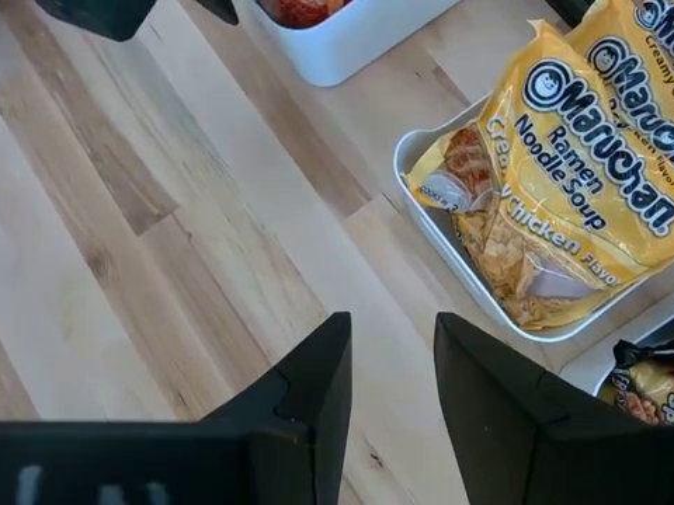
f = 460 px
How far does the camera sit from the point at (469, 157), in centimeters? 24.2 cm
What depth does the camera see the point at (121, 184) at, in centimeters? 36.2 cm
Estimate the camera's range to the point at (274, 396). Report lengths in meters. 0.066 m
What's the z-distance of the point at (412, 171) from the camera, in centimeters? 25.5 cm
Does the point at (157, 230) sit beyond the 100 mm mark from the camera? Yep
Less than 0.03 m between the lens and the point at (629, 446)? Nope
